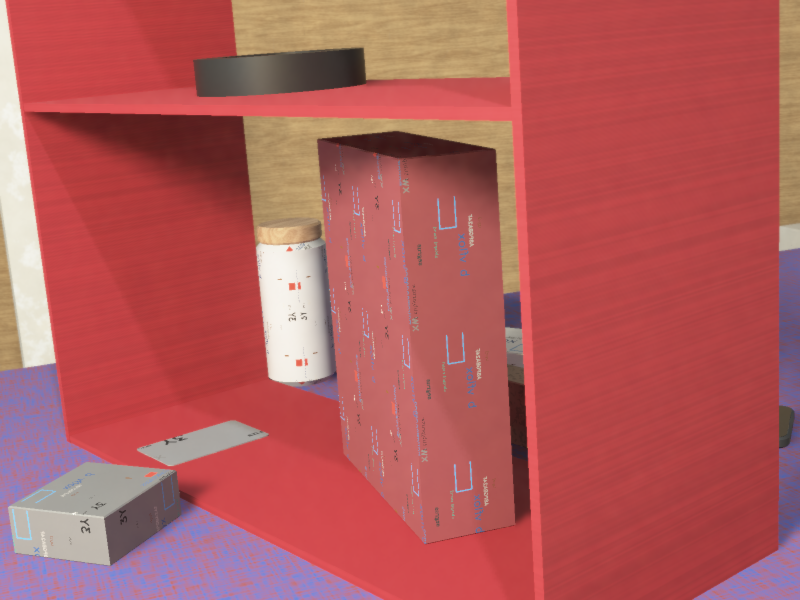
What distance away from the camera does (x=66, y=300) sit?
0.925 m

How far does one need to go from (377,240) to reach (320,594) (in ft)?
0.675

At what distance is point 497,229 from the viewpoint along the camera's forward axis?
26.53 inches

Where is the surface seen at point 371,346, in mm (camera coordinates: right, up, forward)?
(-18, -29, 748)

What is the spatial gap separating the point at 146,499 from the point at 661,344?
347mm

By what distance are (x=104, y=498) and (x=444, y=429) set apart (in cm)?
21.9

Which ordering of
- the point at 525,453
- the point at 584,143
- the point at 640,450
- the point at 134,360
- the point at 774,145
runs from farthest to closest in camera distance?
1. the point at 134,360
2. the point at 525,453
3. the point at 774,145
4. the point at 640,450
5. the point at 584,143

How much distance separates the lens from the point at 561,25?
505mm

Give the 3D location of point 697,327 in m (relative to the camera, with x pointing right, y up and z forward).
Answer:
(0.149, -0.014, 0.595)

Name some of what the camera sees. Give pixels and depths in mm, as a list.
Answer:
- jar (295,301): 1026 mm
- box (420,326): 670 mm

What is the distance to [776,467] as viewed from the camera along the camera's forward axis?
0.660m

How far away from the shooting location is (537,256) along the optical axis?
0.513 metres

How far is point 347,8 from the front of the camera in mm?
3845

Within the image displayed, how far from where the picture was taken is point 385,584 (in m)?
0.652

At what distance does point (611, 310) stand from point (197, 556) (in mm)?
315

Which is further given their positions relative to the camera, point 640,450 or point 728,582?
point 728,582

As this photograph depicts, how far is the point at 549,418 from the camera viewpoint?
53.2 centimetres

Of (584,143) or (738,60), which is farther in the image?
(738,60)
